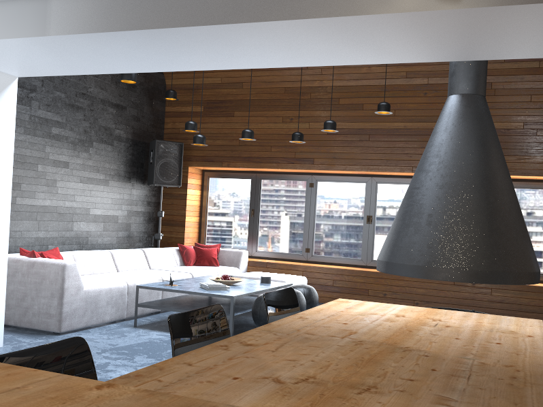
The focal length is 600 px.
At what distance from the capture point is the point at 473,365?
2.09 metres

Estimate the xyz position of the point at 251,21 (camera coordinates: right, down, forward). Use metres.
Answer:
(-0.11, -0.98, 3.29)

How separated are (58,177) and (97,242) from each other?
1.20m

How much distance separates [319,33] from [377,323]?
1624mm

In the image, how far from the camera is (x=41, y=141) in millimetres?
7569

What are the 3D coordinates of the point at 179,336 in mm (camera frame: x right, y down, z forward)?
(-339, 493, 2232)

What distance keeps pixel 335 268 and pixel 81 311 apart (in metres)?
4.03

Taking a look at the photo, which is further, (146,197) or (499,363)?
(146,197)

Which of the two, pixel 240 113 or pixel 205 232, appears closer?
pixel 240 113

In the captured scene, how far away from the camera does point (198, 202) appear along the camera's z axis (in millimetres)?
10161

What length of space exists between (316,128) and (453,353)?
6939 mm

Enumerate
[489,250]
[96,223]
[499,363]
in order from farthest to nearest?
[96,223], [489,250], [499,363]

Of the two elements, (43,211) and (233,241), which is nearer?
(43,211)

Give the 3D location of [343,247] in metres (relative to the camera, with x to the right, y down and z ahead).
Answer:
(1.11, 0.68, 9.25)

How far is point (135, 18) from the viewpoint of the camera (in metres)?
3.58

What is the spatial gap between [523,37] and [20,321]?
4.96 metres

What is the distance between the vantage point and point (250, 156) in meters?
9.41

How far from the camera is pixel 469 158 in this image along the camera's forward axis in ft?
13.9

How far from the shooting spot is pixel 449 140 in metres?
4.36

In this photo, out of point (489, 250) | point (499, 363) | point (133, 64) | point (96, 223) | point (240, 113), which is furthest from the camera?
point (240, 113)

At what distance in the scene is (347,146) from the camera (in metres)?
8.81

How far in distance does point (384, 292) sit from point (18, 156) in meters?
5.09

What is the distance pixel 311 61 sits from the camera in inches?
157
